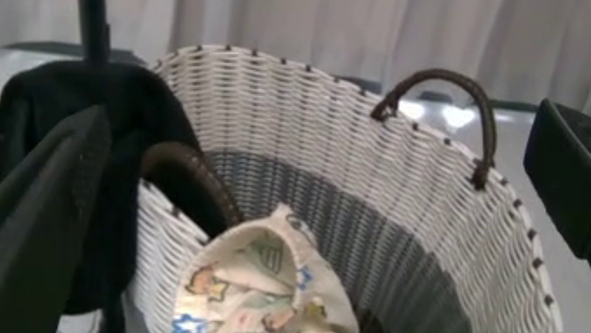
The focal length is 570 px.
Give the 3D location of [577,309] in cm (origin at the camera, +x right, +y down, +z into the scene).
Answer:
(51.2, 25.9, 105.2)

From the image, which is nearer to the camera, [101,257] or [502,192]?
[101,257]

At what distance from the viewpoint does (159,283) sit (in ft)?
1.471

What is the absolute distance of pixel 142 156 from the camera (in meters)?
0.408

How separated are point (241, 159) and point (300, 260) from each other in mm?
436

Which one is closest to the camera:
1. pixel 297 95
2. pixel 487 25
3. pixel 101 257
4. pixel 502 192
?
pixel 101 257

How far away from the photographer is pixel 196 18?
4.426 feet

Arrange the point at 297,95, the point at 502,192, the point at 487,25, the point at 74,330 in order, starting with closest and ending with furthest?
the point at 502,192 → the point at 297,95 → the point at 74,330 → the point at 487,25

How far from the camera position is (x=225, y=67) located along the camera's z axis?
2.234 feet

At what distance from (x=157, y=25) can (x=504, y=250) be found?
1.068 m

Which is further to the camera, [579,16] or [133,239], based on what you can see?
[579,16]

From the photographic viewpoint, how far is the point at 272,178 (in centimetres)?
76.6

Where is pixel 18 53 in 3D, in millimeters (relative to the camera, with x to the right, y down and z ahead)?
(-685, -280, 1350)

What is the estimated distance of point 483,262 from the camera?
0.560m

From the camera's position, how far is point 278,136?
724 mm

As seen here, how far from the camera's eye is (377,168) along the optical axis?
652 mm

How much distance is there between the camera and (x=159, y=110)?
16.99 inches

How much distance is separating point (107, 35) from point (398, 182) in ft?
1.145

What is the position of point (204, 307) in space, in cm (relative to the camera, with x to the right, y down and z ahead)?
(-5.6, 8.7, 35.0)

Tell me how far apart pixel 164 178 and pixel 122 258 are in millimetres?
72

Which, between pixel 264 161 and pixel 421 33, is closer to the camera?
pixel 264 161

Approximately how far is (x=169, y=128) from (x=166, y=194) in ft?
0.172

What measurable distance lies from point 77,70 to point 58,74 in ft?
0.049
